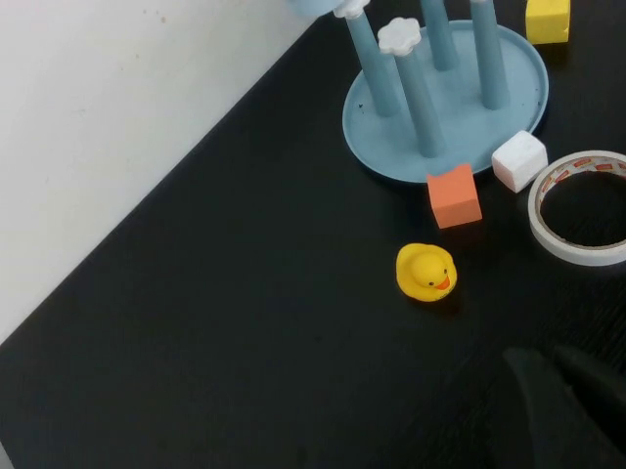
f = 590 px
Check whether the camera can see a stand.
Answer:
yes
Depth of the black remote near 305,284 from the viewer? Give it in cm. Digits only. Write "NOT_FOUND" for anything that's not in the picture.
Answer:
NOT_FOUND
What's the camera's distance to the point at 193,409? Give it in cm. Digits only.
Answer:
51.2
